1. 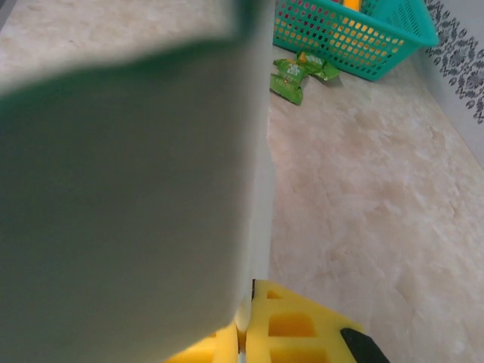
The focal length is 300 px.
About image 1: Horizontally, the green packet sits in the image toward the right.
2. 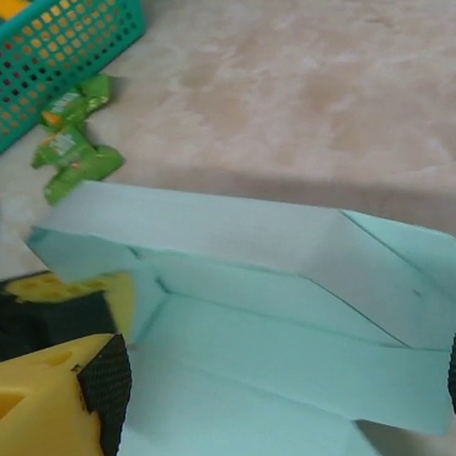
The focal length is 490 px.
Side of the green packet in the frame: left.
